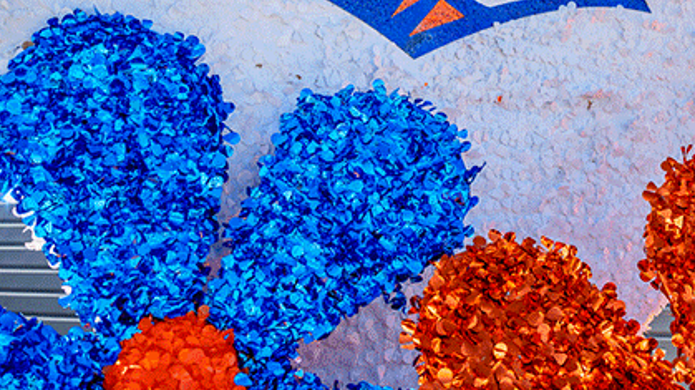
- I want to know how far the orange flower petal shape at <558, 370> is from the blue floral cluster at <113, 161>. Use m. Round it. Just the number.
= 0.8
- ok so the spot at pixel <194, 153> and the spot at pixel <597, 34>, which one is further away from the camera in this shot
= spot at pixel <597, 34>
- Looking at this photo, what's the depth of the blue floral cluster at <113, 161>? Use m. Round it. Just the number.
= 1.6
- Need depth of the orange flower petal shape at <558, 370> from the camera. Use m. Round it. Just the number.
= 1.5
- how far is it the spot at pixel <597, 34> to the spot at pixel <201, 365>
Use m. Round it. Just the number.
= 1.0
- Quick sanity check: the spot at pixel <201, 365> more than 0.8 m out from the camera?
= Yes
